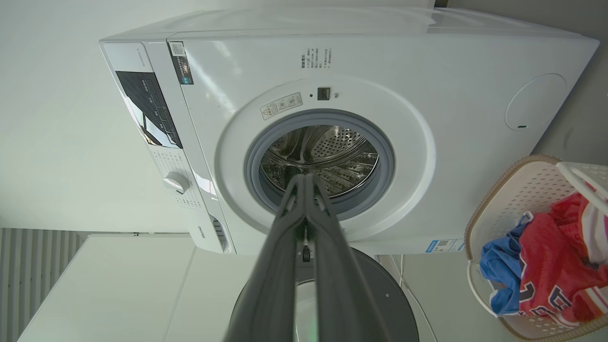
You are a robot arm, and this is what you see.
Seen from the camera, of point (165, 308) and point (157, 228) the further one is point (157, 228).
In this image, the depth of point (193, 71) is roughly 1.2 ft.
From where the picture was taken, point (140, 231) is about 5.1 ft away.
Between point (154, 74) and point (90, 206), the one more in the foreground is point (154, 74).
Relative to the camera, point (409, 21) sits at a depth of 1.4 ft.
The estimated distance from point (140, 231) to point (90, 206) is 1.1 ft.
